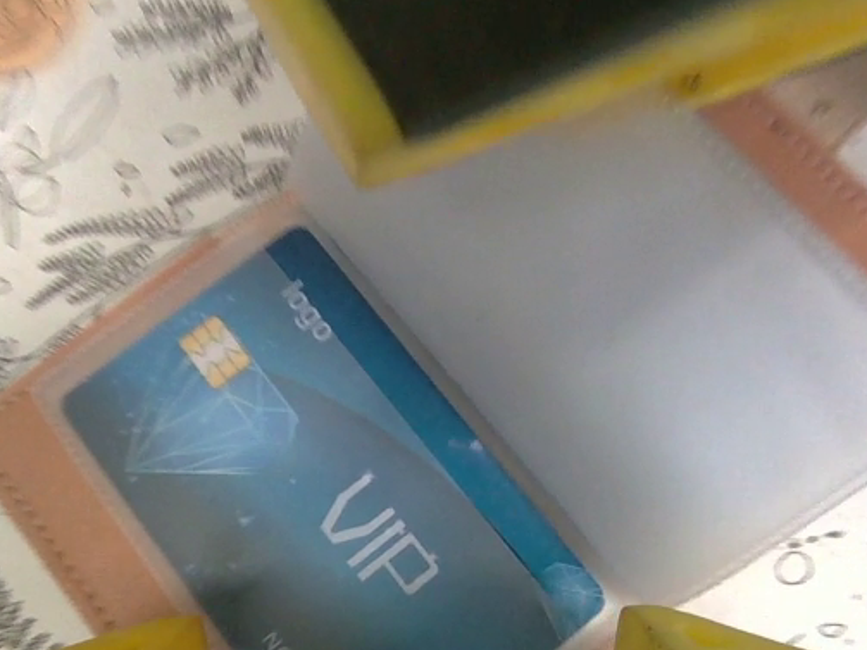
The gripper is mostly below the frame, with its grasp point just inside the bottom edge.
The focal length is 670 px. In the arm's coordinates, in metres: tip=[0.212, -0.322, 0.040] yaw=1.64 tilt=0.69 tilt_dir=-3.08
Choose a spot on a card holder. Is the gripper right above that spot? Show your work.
Card holder: pixel (6, 471)
Going straight down, the gripper lands at: (410, 633)
Error right in the image ~ -0.070 m
Error up in the image ~ 0.027 m
Image right, in the arm's axes = (cos(yaw), sin(yaw)) = (cos(1.64), sin(1.64)) = (-0.069, 0.998)
Image up, in the arm's axes = (-sin(yaw), cos(yaw)) = (-0.998, -0.069)
Move = error right * image right + error up * image up = -0.070 * (-0.069, 0.998) + 0.027 * (-0.998, -0.069) = (-0.022, -0.072) m
Target = tip + move = (0.212, -0.322) + (-0.022, -0.072) = (0.190, -0.394) m
Length of the move = sqrt((-0.022)**2 + (-0.072)**2) = 0.075 m
Lined up (within 0.02 m)? 0.075 >= 0.02, so no
